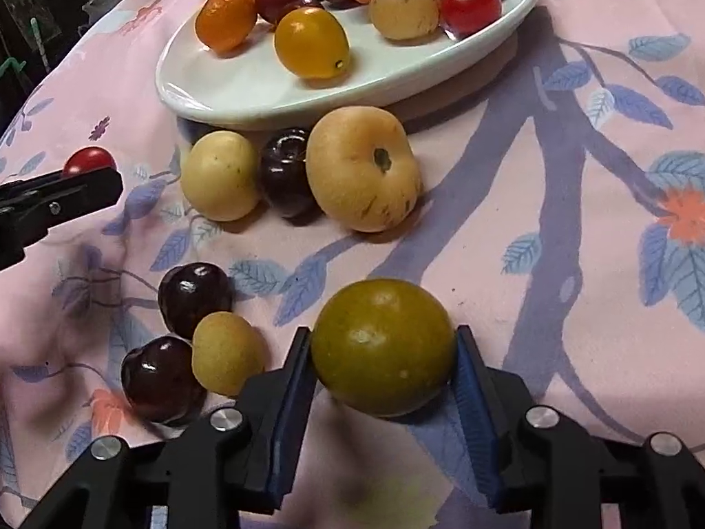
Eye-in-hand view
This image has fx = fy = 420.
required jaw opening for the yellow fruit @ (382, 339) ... 39 mm
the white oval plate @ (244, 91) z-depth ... 234 mm
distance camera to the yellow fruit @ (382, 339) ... 103 mm
